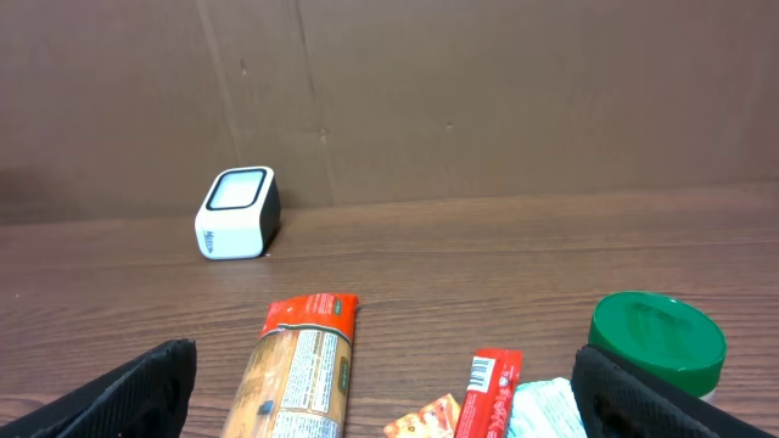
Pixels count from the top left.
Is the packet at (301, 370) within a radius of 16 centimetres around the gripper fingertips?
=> no
